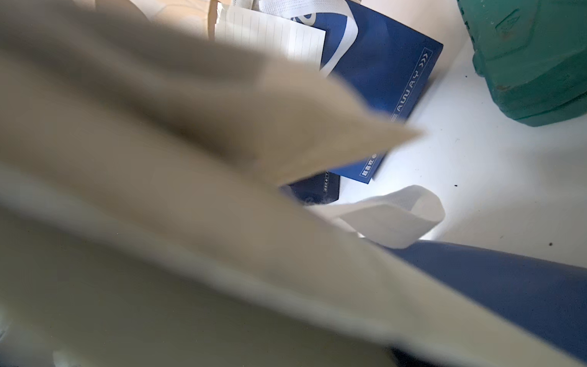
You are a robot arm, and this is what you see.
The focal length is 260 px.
What's the spatial distance between the surface at (560, 105) and the surface at (427, 67)? I need it in cm. Leave out the unit. 15
The surface at (510, 226) and the surface at (416, 36): which is further from the camera? surface at (416, 36)
quick q: the surface at (560, 105) under 7.6 centimetres from the cam? Write 1 for yes and 0 for no. 0
How far away from the viewer does the surface at (427, 67) sit? I need it in cm. Leave out the unit. 31
From where the camera sits, does the surface at (259, 3) lie nearer than the surface at (447, 159)? Write 1 for yes and 0 for no. 0
